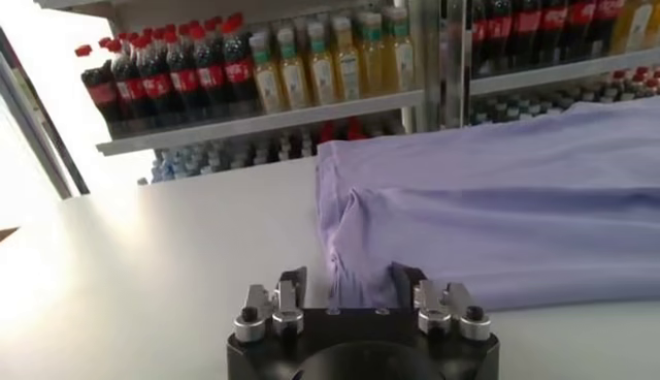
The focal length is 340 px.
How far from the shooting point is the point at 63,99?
1.370 metres

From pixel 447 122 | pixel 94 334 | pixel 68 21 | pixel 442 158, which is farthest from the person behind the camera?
pixel 68 21

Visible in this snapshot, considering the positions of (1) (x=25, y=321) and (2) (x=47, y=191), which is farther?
(2) (x=47, y=191)

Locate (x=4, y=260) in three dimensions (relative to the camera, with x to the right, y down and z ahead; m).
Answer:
(-0.321, 0.064, 0.333)

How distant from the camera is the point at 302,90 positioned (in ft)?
2.946

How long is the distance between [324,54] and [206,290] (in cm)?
74.9

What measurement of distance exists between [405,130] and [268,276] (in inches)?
35.17

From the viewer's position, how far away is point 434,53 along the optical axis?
0.813 meters

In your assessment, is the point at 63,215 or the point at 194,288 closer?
the point at 194,288

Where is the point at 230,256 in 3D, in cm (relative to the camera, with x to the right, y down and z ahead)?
(-8.6, 5.3, 29.5)

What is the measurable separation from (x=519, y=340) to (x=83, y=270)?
13.99 inches

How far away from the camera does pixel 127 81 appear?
85.9 centimetres

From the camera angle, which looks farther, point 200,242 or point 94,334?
point 200,242

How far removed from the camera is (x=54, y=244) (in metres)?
0.348

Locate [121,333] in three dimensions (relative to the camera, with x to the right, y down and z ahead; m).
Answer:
(-0.147, 0.097, 0.238)

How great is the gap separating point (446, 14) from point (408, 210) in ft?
2.055

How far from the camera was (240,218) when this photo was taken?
1.127 ft

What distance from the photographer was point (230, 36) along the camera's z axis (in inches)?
32.74

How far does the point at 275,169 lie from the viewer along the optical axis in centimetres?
42.8

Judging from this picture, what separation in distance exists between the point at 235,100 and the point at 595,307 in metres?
0.881

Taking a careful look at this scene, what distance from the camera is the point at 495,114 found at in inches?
42.15

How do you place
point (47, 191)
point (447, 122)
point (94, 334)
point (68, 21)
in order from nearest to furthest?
1. point (94, 334)
2. point (447, 122)
3. point (68, 21)
4. point (47, 191)

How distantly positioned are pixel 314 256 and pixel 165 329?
0.393 ft
